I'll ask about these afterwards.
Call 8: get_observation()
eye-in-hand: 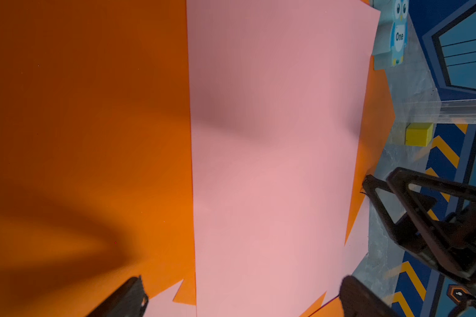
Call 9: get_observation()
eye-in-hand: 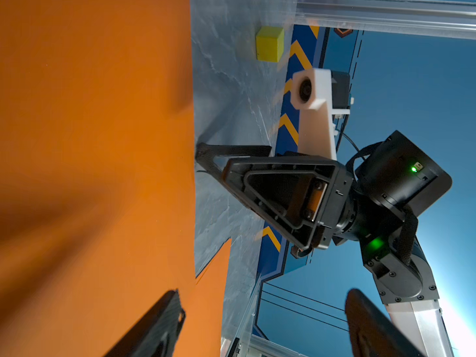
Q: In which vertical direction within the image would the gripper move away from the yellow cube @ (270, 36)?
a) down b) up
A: a
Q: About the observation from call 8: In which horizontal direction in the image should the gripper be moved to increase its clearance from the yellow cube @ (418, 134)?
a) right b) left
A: b
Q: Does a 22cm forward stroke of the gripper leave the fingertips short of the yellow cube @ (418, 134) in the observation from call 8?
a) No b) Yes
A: b
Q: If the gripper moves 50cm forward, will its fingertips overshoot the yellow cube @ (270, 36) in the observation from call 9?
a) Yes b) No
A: a
